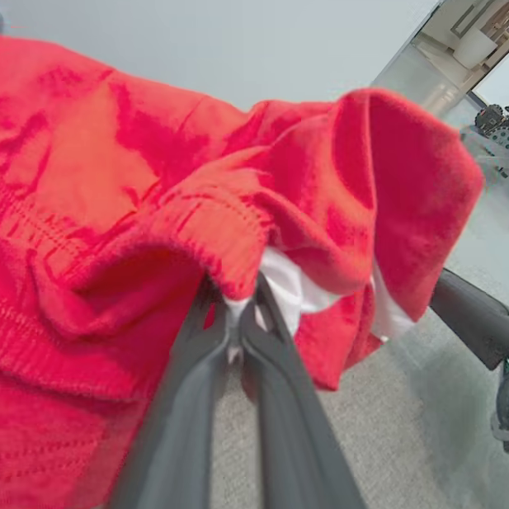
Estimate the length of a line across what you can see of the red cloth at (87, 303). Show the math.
Physical size: about 15.9 cm
Edge pixels: (87, 59), (87, 507)
Size in the image = 507 - 59 = 448 px
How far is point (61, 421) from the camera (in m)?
0.115
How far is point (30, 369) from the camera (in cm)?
11.4
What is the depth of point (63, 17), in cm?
52.5
